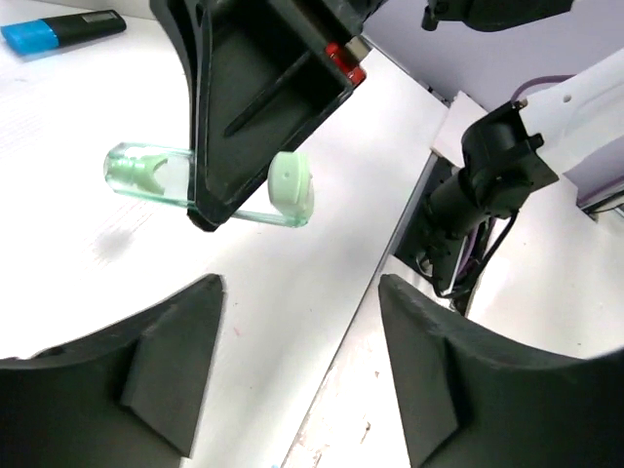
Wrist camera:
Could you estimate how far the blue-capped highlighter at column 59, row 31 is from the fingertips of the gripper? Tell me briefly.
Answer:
13.7 inches, roughly.
